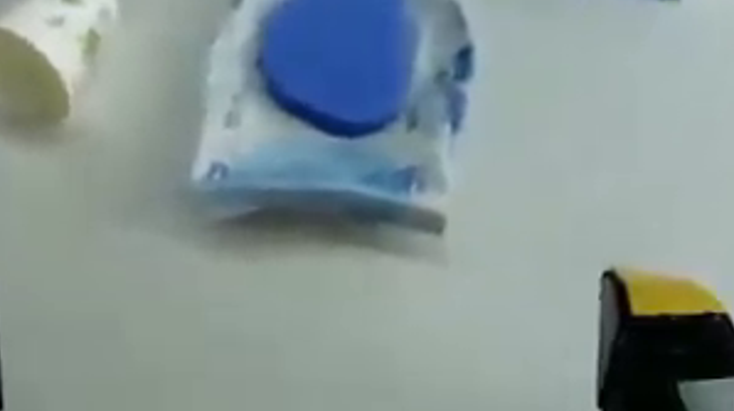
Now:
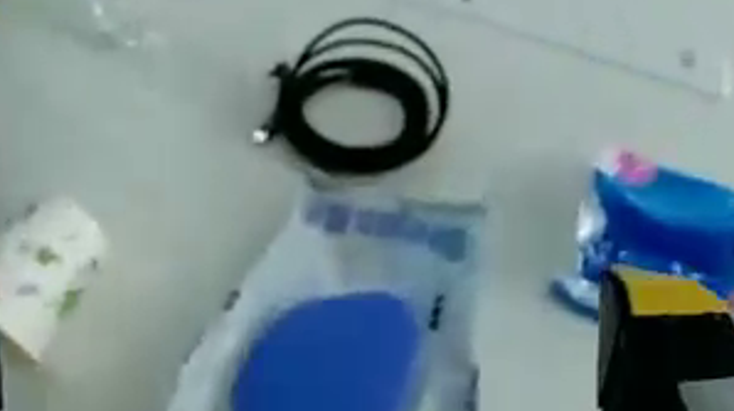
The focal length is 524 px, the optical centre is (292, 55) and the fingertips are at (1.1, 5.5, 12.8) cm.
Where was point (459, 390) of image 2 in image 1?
[447, 21]
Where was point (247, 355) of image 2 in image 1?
[263, 35]
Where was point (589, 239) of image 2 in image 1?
out of view
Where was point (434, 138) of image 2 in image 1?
out of view
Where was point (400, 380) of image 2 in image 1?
[396, 22]
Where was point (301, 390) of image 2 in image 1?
[319, 45]
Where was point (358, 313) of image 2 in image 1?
out of view
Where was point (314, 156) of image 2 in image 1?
out of view
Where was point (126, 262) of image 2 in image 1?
[131, 25]
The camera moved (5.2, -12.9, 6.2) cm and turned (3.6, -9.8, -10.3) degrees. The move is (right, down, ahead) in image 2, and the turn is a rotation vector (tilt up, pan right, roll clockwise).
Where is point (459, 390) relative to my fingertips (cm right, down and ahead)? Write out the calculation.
In image 1: (447, 21)
Lens distortion: too large to triangulate
Depth by eye ≈ 18.3 cm
Right of the camera ≈ 7.1 cm
Down from the camera ≈ 14.4 cm
Offset = (right, down, depth) - fingertips = (7.1, 14.4, 18.3) - (1.1, 5.5, 12.8) = (6.0, 8.9, 5.5) cm
Between the fingers? no
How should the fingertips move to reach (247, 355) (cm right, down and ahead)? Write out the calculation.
In image 1: (263, 35)
Lens distortion: too large to triangulate
Depth by eye ≈ 21.1 cm
Right of the camera ≈ -2.1 cm
Down from the camera ≈ 13.7 cm
Offset = (right, down, depth) - fingertips = (-2.1, 13.7, 21.1) - (1.1, 5.5, 12.8) = (-3.2, 8.2, 8.3) cm
Between the fingers? no
